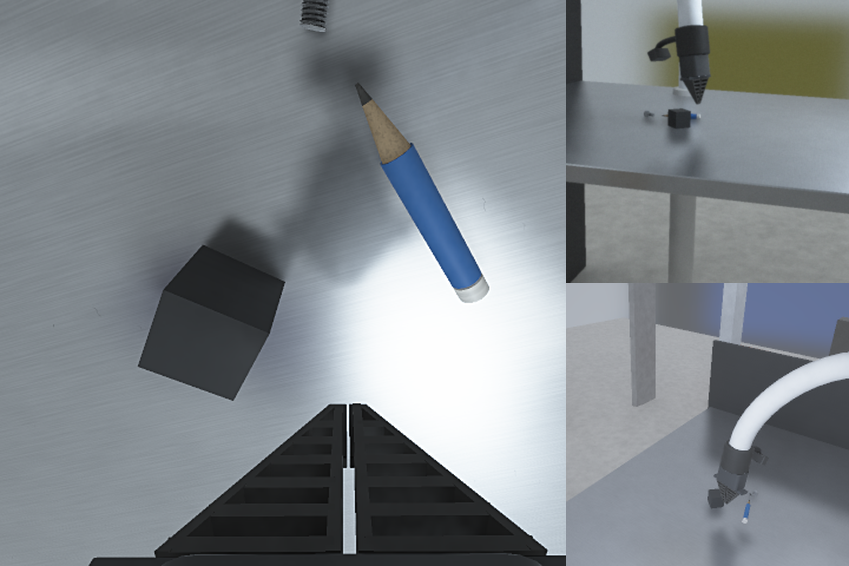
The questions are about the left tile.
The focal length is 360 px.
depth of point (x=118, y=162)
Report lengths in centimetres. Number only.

14.4

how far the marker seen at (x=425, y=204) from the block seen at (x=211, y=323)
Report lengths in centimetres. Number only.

8.3

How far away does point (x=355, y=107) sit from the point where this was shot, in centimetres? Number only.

12.0

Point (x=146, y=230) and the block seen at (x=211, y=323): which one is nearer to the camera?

block seen at (x=211, y=323)

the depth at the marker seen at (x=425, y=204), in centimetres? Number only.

11.9

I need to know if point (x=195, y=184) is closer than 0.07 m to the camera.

no

